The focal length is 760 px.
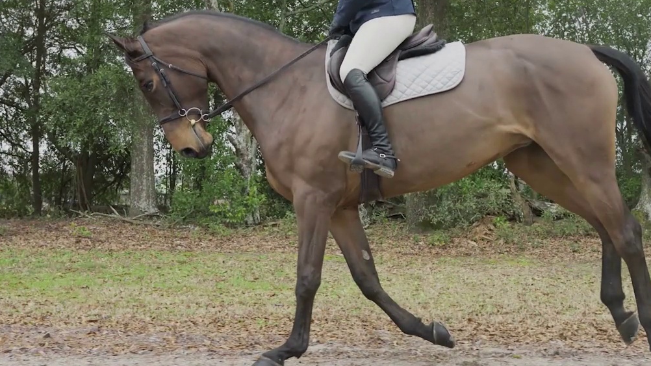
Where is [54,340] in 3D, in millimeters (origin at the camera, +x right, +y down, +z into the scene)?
(-2263, 1321, 6424)

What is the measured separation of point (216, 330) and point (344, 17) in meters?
3.14

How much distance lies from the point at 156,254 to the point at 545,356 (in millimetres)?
11243

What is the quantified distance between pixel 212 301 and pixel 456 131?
178 inches

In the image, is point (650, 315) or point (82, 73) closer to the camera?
point (650, 315)

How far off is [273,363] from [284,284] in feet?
18.8

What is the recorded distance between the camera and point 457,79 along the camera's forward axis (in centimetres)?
540

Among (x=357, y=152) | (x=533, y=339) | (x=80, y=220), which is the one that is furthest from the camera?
(x=80, y=220)

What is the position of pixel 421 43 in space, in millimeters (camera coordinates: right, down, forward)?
(720, -1037, 5618)

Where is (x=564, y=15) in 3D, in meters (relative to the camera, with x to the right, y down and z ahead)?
(8.25, -5.75, 25.82)

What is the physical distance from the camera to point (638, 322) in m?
5.50

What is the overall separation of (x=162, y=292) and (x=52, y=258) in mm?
5777

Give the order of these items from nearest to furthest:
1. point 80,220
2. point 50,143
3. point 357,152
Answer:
1. point 357,152
2. point 80,220
3. point 50,143

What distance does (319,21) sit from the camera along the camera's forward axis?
24.3 meters

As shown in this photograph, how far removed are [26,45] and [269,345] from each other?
2324cm

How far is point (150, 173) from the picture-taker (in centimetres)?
2336

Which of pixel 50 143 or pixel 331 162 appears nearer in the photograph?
pixel 331 162

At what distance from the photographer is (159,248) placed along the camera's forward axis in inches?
670

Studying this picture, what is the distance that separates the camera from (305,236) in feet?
17.4

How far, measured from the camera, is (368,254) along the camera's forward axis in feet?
19.1

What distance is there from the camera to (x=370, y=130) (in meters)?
5.25

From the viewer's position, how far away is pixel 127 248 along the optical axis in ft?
55.1

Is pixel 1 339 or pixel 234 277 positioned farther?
pixel 234 277
